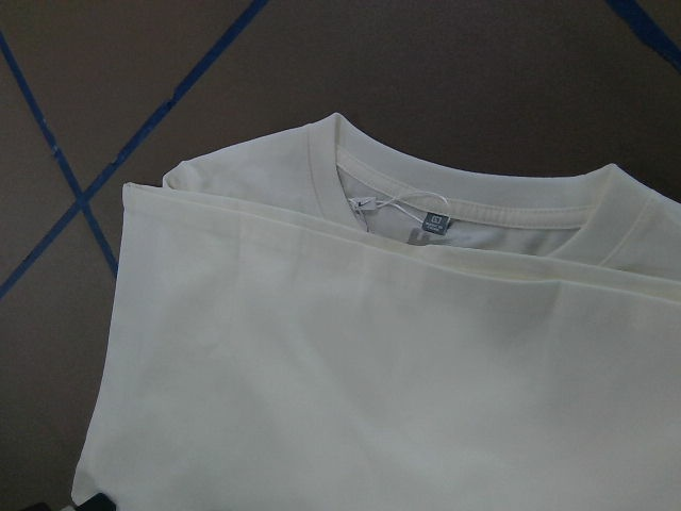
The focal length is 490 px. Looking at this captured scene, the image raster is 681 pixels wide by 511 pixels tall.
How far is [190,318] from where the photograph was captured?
37.5 centimetres

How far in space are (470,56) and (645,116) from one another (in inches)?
3.90

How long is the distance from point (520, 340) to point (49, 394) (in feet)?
1.39

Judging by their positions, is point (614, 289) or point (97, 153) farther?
point (97, 153)

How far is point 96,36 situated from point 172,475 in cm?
37.4

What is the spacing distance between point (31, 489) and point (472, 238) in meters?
0.48

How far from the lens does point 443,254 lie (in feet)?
0.97

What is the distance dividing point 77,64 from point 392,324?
0.36 m

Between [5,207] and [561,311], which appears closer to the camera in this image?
[561,311]

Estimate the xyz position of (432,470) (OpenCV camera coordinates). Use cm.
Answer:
(5.5, 13.1, 29.9)

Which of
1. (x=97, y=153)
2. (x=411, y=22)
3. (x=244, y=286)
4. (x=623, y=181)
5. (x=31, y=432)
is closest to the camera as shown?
(x=623, y=181)

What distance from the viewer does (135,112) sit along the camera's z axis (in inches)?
15.93

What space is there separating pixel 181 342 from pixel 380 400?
164mm

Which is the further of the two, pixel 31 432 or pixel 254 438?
pixel 31 432

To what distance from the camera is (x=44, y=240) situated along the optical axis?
0.46m

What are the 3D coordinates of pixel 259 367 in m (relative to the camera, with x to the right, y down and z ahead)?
(-0.059, 0.081, 0.351)

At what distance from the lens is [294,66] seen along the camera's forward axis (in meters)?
0.34

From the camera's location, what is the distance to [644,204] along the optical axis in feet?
0.82

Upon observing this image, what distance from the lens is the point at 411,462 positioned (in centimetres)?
30.6

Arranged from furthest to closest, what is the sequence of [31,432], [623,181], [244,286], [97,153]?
[31,432] → [97,153] → [244,286] → [623,181]

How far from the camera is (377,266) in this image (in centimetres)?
31.1

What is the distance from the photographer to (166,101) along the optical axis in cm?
39.0

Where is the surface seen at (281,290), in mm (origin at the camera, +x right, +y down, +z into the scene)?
(-42, 25, 340)
